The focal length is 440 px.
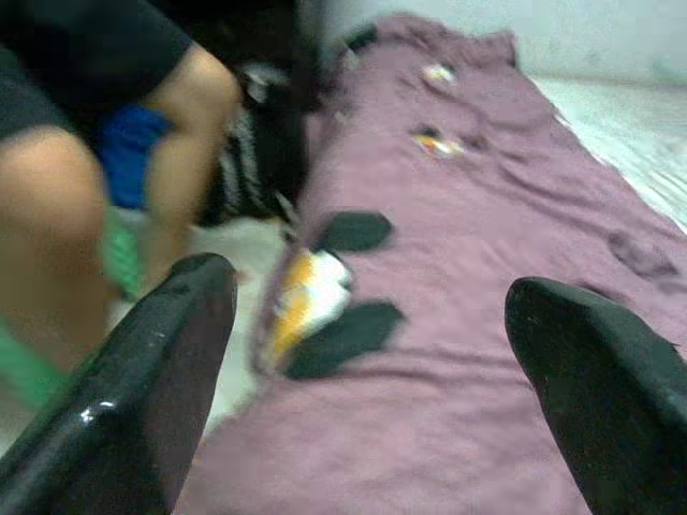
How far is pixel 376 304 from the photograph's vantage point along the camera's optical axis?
373 millimetres

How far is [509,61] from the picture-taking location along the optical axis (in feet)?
3.942

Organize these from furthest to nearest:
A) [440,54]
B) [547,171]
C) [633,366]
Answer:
1. [440,54]
2. [547,171]
3. [633,366]

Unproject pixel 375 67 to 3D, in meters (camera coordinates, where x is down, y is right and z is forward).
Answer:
(-0.463, 0.075, 1.075)

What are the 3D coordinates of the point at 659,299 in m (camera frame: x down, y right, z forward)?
(0.040, 0.277, 0.383)

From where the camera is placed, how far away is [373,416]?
266 mm

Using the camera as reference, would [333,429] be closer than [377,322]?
Yes

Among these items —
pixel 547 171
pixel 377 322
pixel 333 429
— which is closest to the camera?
pixel 333 429

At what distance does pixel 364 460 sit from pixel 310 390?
0.072 meters

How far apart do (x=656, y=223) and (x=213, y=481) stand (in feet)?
1.724

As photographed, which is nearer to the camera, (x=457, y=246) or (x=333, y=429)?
(x=333, y=429)

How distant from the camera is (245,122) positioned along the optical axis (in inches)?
43.95

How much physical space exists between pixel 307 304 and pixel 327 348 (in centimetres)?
8.1

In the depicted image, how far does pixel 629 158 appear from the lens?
785mm

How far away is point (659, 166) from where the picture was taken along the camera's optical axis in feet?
2.492

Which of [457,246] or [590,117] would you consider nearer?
[457,246]

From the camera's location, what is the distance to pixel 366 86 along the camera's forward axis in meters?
0.959

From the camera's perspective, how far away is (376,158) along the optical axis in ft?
2.125

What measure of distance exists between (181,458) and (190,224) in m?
0.858

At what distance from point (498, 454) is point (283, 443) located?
4.86 inches

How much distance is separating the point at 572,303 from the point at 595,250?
444 millimetres

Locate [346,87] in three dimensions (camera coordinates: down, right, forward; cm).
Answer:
(-40.9, 0.3, 106.6)

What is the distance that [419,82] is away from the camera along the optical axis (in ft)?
3.231
